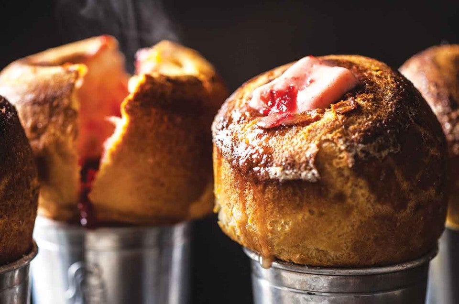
Before I go further, how long is the pat of butter at <303, 88>? A rough figure will do.
Approximately 42 millimeters
If you measured straight from the pat of butter at <303, 88> to the popover crust at <334, 174> with a ruler, what would you get? A rough figure will do.
Approximately 41 millimeters
From this vantage point, how far off is the red jam drip at <85, 192>? A rough figure will do.
Approximately 407 millimeters
Across, is the popover crust at <334, 174> bigger than 40 millimeters?
Yes
Give the depth of the popover crust at <334, 174> relative to the camera. A rough figure will do.
Approximately 321 millimeters
Which would measure longer end to end, the red jam drip at <85, 192> or the cup rim at <346, 269>?
The cup rim
